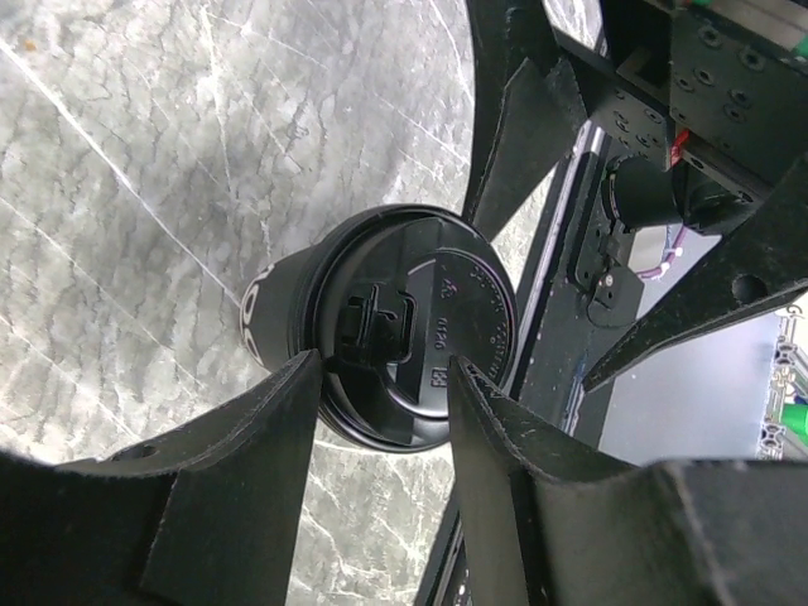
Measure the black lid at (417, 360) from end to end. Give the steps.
Actual span ≈ 8.2 cm
Edge pixels: (403, 213), (426, 449)
Apparent span = sqrt((426 - 403)^2 + (449 - 213)^2) = 237 px
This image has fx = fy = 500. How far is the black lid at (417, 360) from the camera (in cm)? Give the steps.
Distance from the camera = focal length * actual span / apparent span = 500 * 8.2 / 237 = 17.3 cm
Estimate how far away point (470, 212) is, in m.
0.194
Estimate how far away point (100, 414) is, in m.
0.217
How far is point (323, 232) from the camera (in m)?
0.281
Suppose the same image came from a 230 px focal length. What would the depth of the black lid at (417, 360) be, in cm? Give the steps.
Distance from the camera = focal length * actual span / apparent span = 230 * 8.2 / 237 = 8.0 cm
